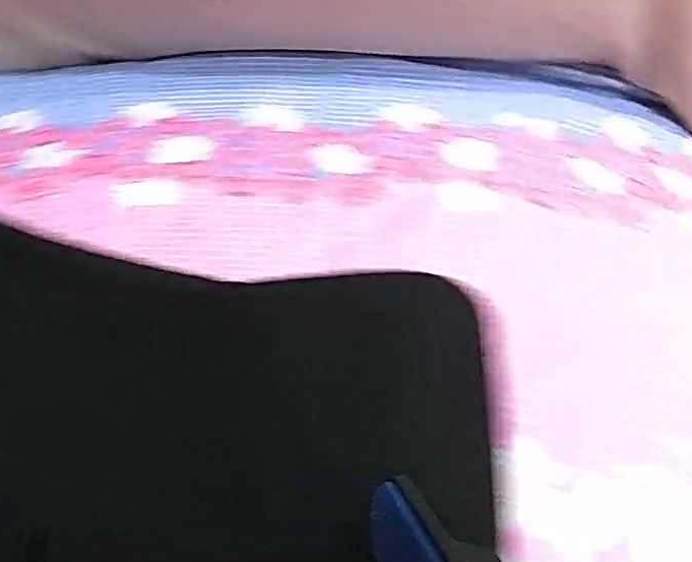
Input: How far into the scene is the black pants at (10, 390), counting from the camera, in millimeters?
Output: The z-distance from the camera to the black pants at (10, 390) is 190mm.
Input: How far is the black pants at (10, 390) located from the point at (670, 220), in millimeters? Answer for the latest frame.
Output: The straight-line distance between the black pants at (10, 390) and the point at (670, 220) is 411mm.
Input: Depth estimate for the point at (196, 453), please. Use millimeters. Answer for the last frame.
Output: As far as I can tell, the point at (196, 453) is 184mm from the camera.
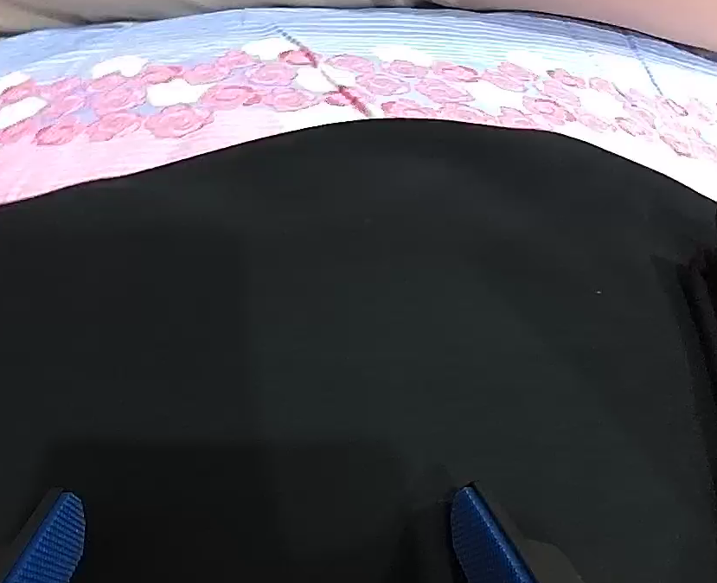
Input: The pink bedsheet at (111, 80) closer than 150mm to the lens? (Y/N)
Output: N
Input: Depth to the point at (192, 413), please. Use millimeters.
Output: The camera's distance to the point at (192, 413) comes out to 121mm.
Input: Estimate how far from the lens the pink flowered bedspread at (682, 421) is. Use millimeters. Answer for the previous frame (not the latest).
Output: The estimated depth of the pink flowered bedspread at (682, 421) from the camera is 253mm.
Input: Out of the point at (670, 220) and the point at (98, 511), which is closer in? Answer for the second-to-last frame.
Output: In the depth comparison of the point at (670, 220) and the point at (98, 511), the closer one is the point at (98, 511).
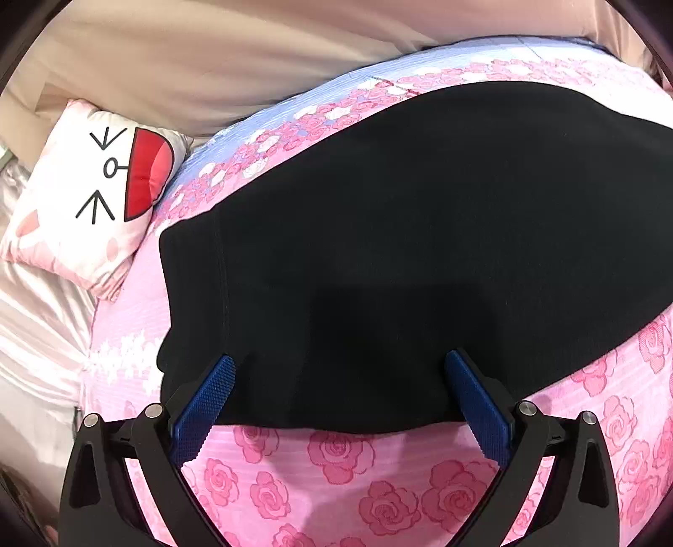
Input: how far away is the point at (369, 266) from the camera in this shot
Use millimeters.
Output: Seen from the camera, the point at (369, 266) lies at a depth of 135mm.
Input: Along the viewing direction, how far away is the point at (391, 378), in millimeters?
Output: The photo places the point at (391, 378) at a depth of 112mm.
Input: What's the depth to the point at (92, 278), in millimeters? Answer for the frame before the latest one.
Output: The point at (92, 278) appears at a camera distance of 143mm.
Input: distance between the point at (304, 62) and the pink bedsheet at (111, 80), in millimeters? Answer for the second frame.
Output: The distance of the point at (304, 62) from the pink bedsheet at (111, 80) is about 123mm.
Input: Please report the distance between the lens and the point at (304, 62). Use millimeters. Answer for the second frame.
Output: The estimated depth of the point at (304, 62) from the camera is 318mm.
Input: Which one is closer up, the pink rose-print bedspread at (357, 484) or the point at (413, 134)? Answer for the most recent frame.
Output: Of the pink rose-print bedspread at (357, 484) and the point at (413, 134), the camera is closer to the pink rose-print bedspread at (357, 484).
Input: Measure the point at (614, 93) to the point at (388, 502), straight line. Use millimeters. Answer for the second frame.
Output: From the point at (614, 93) to the point at (388, 502) it is 359mm.
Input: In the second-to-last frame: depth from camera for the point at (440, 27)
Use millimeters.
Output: The camera is separated from the point at (440, 27) by 380mm.
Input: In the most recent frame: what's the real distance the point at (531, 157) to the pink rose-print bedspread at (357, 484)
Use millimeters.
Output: The Euclidean distance from the point at (531, 157) to the pink rose-print bedspread at (357, 484) measures 209mm.
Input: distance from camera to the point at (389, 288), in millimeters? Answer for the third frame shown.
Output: The estimated depth of the point at (389, 288) from the camera is 128mm.
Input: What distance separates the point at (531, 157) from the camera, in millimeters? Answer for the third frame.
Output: The depth of the point at (531, 157) is 116mm.
